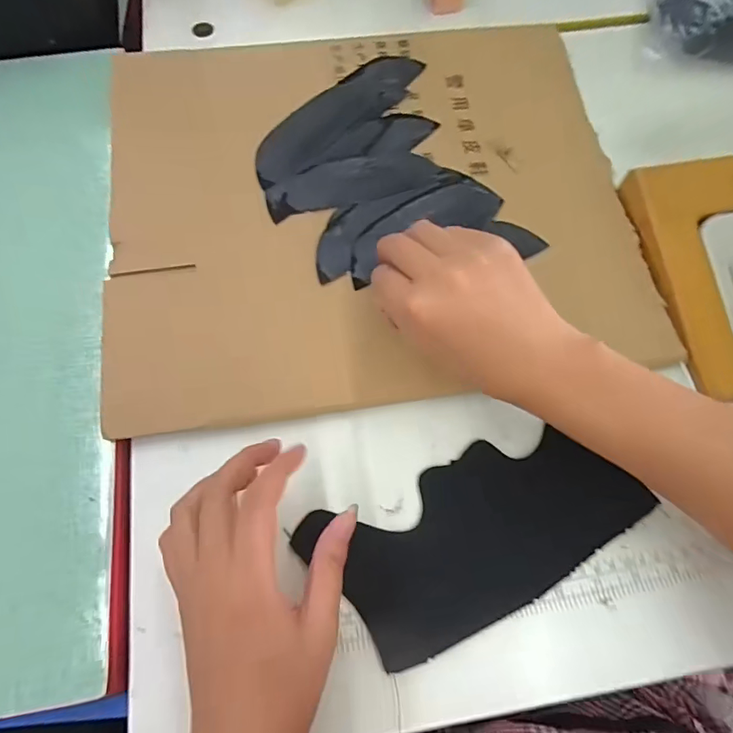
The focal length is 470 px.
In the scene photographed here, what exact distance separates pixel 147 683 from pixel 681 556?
338 millimetres

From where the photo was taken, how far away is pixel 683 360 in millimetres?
343

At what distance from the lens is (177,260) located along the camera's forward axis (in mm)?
348

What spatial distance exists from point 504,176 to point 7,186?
1.412ft

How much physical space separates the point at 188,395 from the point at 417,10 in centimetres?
45.7

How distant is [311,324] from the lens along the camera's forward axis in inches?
13.45

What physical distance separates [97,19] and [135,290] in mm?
298

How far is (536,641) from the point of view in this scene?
0.282m

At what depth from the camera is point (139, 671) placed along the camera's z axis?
0.278 metres

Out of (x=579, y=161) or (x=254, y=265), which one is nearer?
(x=254, y=265)

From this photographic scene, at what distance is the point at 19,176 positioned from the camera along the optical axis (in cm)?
42.3

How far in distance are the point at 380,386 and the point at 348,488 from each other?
0.071 metres

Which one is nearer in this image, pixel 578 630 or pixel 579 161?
pixel 578 630

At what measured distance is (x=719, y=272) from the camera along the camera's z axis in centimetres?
35.1

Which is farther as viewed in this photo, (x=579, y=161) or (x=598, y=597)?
(x=579, y=161)

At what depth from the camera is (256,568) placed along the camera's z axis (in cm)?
21.9

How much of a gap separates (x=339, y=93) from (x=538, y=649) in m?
0.447

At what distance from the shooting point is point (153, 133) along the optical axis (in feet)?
1.241

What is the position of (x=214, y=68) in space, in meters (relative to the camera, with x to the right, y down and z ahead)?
(-0.134, -0.262, 0.416)

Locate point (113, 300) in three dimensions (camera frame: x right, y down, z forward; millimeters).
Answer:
(-175, -46, 327)

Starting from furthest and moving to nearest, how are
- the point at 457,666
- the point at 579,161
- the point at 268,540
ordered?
the point at 579,161
the point at 457,666
the point at 268,540

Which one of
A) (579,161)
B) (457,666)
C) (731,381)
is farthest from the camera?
(579,161)

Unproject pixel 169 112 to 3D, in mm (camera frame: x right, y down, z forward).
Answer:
(-162, -209, 388)
